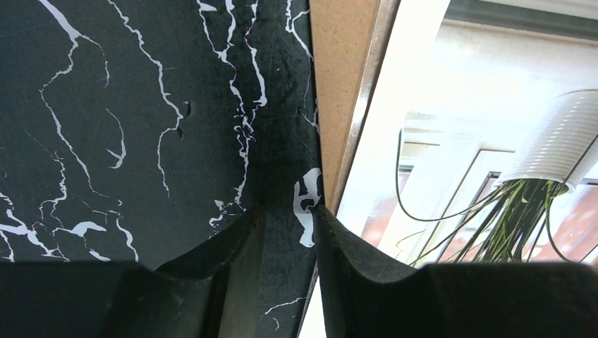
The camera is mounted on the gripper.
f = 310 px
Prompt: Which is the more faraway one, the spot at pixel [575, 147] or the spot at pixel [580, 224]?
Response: The spot at pixel [580, 224]

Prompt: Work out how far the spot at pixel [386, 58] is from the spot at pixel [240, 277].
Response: Around 9.0 cm

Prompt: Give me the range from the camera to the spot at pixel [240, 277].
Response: Around 8.0 cm

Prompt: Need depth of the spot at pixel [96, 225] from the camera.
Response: Around 14.6 cm

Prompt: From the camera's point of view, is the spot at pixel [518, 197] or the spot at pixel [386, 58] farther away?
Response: The spot at pixel [518, 197]

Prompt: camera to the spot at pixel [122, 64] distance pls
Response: Around 10.7 cm

